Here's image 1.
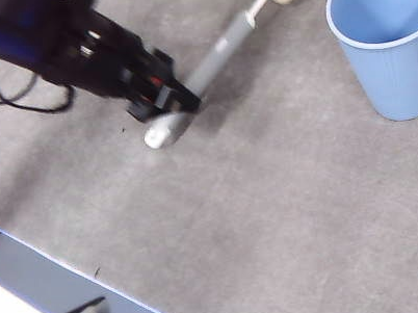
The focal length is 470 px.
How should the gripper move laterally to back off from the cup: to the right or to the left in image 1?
Left.
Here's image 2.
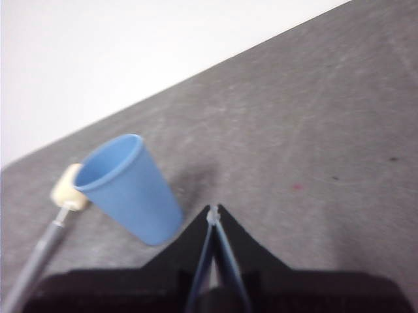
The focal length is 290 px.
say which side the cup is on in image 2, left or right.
Left.
